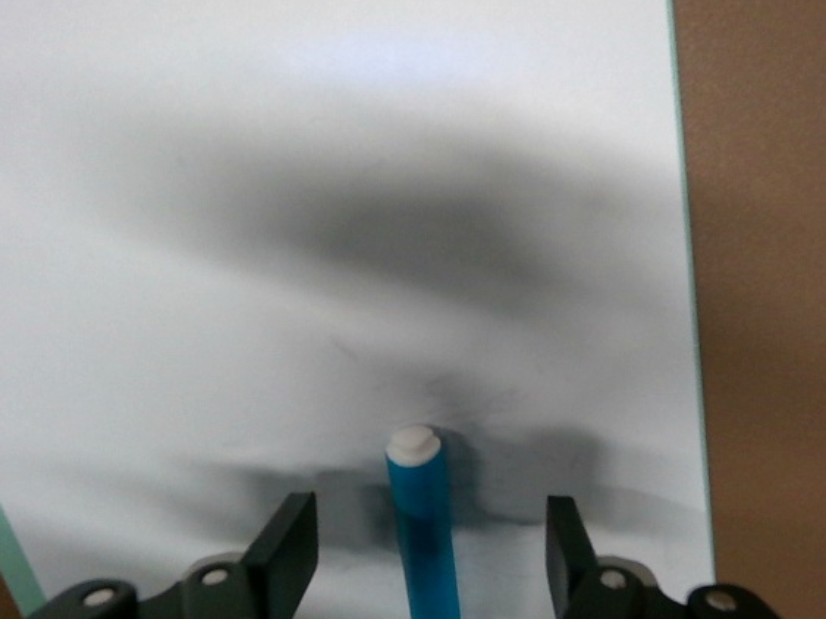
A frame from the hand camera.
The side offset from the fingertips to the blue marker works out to 0.3 centimetres to the left.
